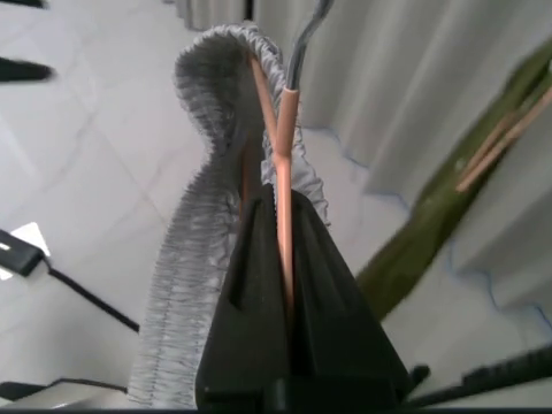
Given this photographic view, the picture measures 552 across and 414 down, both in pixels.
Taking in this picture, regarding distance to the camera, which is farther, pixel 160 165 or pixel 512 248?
pixel 160 165

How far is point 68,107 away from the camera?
1.57m

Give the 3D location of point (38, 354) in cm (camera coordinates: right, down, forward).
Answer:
(-67.9, 42.3, 100.1)

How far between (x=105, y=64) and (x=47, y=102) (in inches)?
14.30

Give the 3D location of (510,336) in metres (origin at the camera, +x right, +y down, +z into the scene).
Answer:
(0.741, 0.412, 1.236)

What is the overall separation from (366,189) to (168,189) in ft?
2.57

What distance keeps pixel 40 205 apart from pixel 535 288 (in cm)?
163.8

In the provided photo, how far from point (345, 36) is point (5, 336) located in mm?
1453

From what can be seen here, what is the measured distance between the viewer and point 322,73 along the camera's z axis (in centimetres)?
145.4

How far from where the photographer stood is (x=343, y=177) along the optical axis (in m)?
1.55

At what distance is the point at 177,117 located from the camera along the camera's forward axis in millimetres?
1632

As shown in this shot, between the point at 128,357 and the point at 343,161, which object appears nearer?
the point at 128,357

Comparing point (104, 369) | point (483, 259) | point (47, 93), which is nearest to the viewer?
point (104, 369)

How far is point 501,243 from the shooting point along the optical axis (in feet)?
3.92

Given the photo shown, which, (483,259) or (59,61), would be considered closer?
(483,259)

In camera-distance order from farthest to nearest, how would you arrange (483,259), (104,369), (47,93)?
1. (47,93)
2. (483,259)
3. (104,369)

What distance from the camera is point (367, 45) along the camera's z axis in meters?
1.30

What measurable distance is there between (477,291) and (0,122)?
1949 mm

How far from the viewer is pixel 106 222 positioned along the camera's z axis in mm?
1289

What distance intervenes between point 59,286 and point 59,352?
8.13 inches

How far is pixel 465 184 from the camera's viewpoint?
50.3 cm

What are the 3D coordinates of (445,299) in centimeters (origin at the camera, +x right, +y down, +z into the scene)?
(56.1, 30.9, 128.4)

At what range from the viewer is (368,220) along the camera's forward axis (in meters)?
1.44
